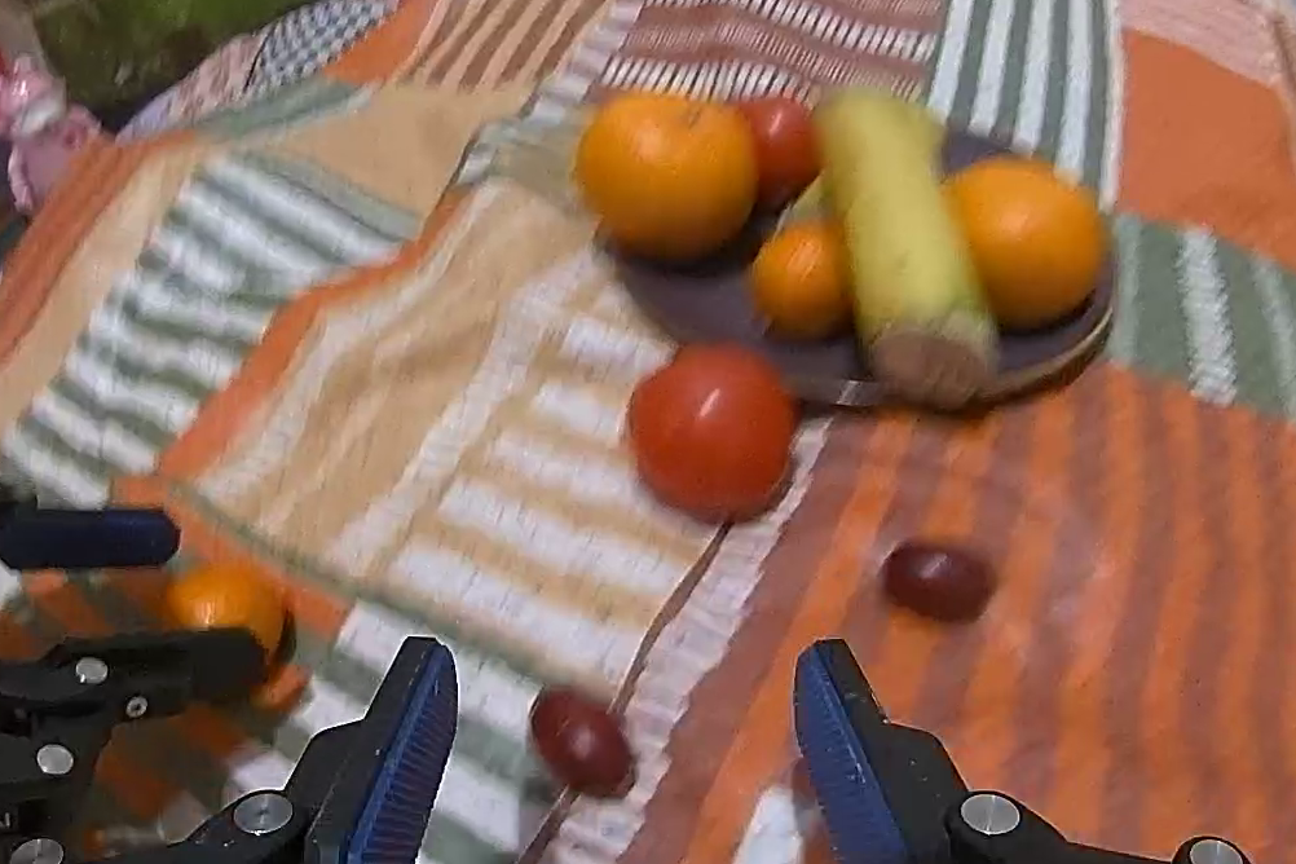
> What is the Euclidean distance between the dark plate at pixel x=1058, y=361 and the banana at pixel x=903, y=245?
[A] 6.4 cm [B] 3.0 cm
[A] 6.4 cm
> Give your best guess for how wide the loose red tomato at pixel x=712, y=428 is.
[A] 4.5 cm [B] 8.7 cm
[A] 4.5 cm
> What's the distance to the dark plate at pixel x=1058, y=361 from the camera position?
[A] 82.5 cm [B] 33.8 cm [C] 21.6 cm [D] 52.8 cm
[C] 21.6 cm
